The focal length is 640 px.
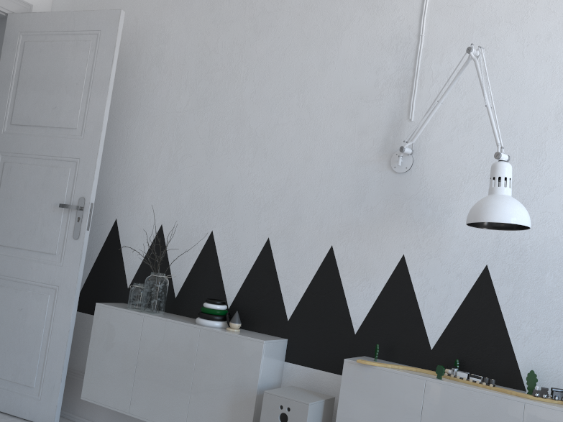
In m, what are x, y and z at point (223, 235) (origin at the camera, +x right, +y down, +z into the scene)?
(-0.26, 0.11, 2.91)

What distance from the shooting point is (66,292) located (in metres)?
3.12

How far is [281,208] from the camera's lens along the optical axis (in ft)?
9.07

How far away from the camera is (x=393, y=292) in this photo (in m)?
2.44

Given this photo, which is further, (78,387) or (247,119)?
(78,387)

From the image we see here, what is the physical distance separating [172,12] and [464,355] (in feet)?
7.22

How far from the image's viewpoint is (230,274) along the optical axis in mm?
2862

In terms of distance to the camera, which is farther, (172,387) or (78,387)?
(78,387)

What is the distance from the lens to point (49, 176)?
3.26 m

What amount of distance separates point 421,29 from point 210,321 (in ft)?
4.85

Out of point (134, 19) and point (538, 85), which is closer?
point (538, 85)

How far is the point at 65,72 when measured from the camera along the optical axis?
130 inches

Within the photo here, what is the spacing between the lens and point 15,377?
319cm

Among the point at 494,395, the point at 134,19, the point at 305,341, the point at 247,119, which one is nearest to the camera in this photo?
the point at 494,395

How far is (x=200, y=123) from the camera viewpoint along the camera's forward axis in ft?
10.1

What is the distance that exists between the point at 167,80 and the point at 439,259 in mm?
1677

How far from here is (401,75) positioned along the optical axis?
2.55m

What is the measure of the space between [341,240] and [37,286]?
1.61 m

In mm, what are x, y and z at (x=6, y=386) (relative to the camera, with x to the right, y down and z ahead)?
(-1373, 876, 3216)

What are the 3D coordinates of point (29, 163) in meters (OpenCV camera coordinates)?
(-1.30, -0.24, 3.34)

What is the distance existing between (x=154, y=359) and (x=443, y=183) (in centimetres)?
144

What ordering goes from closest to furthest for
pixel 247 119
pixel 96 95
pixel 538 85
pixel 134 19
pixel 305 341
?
pixel 538 85, pixel 305 341, pixel 247 119, pixel 96 95, pixel 134 19

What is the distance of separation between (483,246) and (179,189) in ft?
4.88
